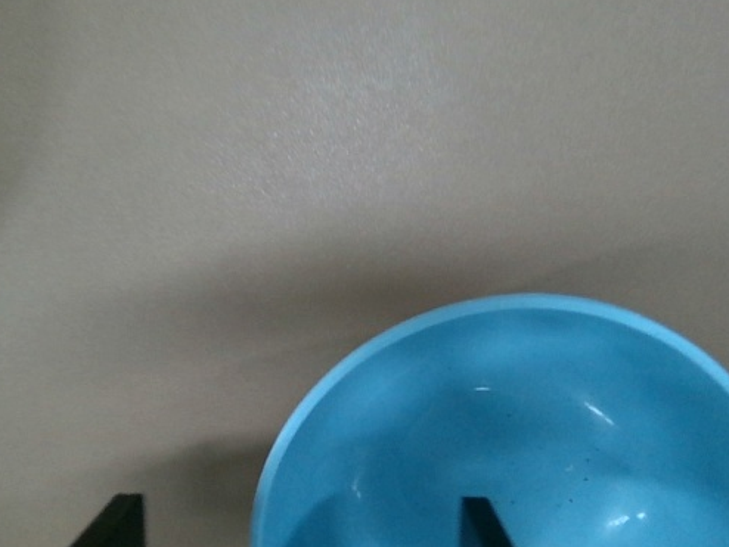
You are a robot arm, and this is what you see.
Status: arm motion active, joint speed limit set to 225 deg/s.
Q: Compute the depth of point <127, 273> in camera coordinates. Use centimetres. Return JSON.
A: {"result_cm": 17.9}
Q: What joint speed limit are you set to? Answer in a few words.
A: 225 deg/s
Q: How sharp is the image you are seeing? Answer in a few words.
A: Slightly soft and grainy
Q: Judging from the image, how far is point <725, 40> from the blue bowl at pixel <555, 440>, in centimetres? Return JSON.
A: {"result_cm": 12.9}
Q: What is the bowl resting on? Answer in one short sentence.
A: The bowl is on a plain beige-grey surface.
Q: Please tell me the depth of the blue bowl at pixel <555, 440> as seen from the camera. Use centimetres. Return JSON.
A: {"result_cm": 18.1}
Q: Estimate depth: point <0, 70>. Use centimetres. Return JSON.
A: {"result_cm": 17.1}
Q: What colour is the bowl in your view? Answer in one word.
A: Blue
